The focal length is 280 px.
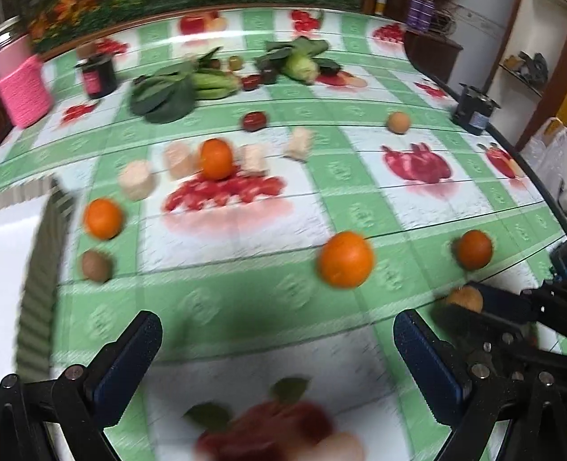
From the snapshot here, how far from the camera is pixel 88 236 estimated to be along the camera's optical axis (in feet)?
0.57

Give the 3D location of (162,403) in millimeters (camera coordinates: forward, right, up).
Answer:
(116, -64, -93)

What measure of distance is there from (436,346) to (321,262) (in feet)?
0.30

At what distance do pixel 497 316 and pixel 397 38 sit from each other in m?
0.59

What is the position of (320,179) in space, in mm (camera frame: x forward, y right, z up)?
(225, 31, 42)

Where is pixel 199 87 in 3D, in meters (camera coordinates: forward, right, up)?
(0.276, -0.095, 0.165)

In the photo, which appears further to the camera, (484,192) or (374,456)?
(484,192)

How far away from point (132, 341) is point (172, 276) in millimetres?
85

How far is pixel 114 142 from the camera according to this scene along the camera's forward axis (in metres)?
0.24

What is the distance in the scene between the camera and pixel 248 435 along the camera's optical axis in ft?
0.37

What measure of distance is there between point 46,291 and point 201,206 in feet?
0.43

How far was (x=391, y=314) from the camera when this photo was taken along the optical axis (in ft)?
0.53

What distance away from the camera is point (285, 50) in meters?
0.32

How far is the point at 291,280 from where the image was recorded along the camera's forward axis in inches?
6.69

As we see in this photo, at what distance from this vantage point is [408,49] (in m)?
1.07

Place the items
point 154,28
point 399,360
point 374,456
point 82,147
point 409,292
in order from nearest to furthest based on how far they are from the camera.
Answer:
point 374,456 < point 399,360 < point 409,292 < point 82,147 < point 154,28

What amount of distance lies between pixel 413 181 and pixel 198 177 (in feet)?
0.64

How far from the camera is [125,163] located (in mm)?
221

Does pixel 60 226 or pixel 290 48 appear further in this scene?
pixel 290 48

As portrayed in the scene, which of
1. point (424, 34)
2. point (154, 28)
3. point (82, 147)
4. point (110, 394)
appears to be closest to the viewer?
point (110, 394)

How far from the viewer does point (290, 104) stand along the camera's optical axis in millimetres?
297

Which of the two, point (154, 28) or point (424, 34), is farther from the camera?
point (424, 34)

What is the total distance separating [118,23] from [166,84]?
1004 mm
